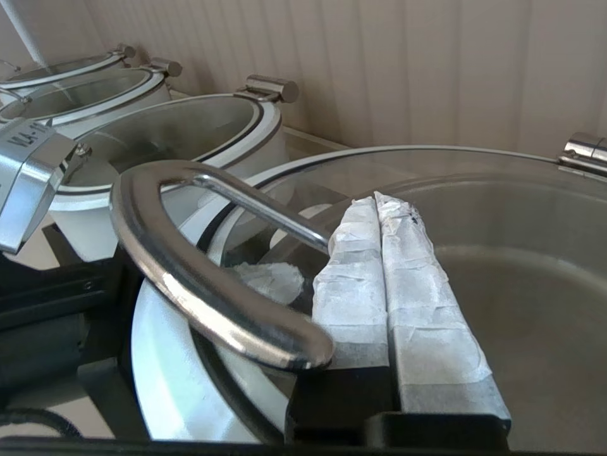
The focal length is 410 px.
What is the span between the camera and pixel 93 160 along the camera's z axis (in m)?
0.539

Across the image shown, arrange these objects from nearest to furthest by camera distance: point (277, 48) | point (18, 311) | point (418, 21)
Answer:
point (18, 311)
point (418, 21)
point (277, 48)

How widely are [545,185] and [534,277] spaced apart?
64 mm

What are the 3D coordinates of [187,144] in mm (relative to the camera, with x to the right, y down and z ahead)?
(-175, -128, 644)

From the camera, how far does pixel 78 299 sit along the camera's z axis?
0.617ft

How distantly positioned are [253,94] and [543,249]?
1.537ft

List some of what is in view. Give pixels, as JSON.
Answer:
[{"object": "steel bar handle", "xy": [191, 278]}]

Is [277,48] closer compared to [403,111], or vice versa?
[403,111]

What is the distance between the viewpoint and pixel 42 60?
1.291 meters

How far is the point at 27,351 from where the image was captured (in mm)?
191

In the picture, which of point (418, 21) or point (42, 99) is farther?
point (42, 99)

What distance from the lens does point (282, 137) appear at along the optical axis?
0.559 metres

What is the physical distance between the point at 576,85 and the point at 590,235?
16.7 cm

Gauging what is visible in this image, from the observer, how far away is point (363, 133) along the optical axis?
58.7 cm

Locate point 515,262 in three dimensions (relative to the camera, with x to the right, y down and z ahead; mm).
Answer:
(149, 24, 273)

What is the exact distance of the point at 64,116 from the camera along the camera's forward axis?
0.717 m

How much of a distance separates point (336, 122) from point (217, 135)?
180 mm

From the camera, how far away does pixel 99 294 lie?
0.190 metres
